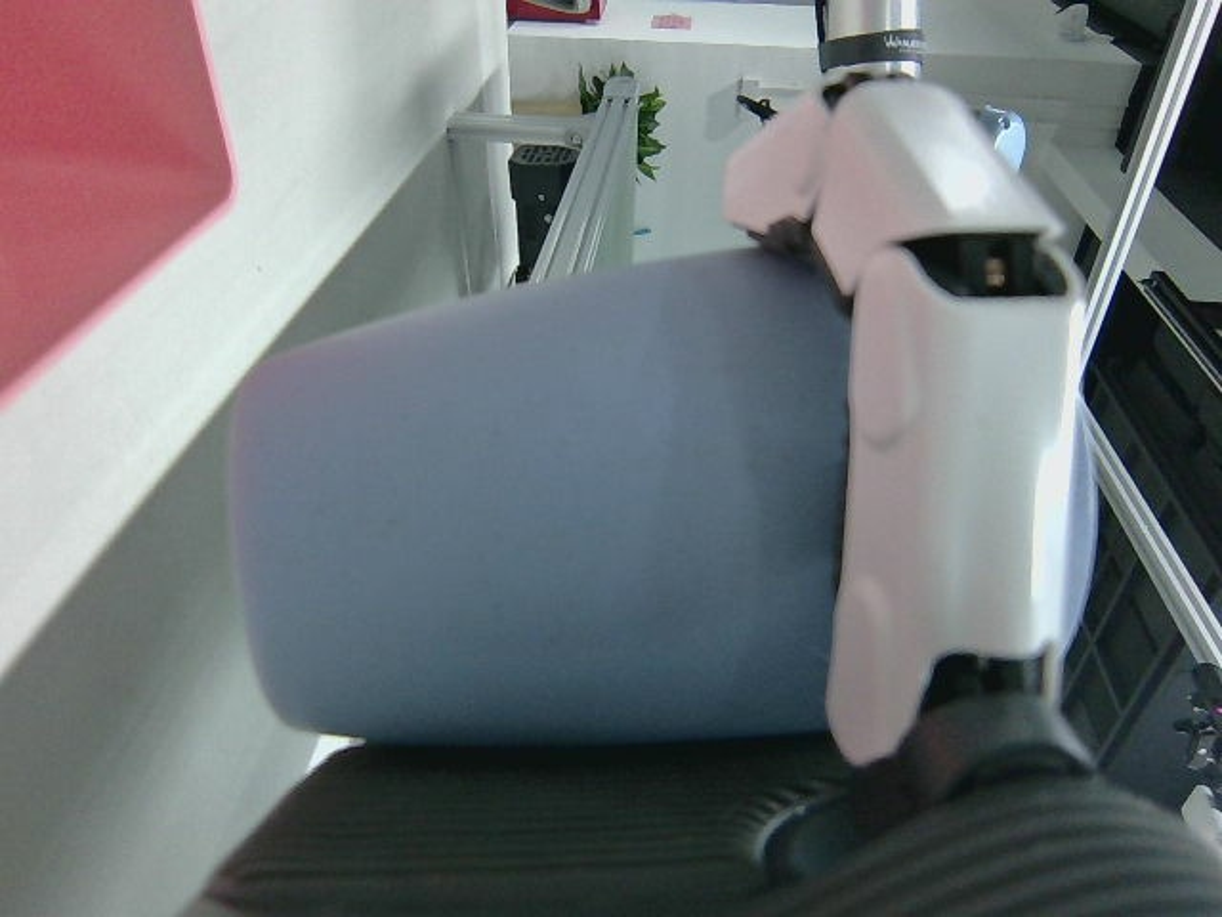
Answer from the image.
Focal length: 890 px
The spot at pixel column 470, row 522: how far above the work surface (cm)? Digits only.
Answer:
27.0
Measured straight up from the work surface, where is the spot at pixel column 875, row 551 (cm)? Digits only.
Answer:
31.9
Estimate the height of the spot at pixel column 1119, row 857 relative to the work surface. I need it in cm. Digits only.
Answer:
33.6
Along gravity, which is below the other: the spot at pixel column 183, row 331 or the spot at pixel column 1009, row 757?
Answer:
spot at pixel column 183, row 331
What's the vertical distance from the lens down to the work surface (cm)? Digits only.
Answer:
29.9
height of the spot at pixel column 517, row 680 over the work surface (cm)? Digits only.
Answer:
27.8
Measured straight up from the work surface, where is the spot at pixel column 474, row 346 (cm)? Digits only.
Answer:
26.6
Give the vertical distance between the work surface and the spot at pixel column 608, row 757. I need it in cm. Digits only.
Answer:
29.2
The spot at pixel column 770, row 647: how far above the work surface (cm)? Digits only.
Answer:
31.4
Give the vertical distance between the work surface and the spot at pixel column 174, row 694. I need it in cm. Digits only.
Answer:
0.0
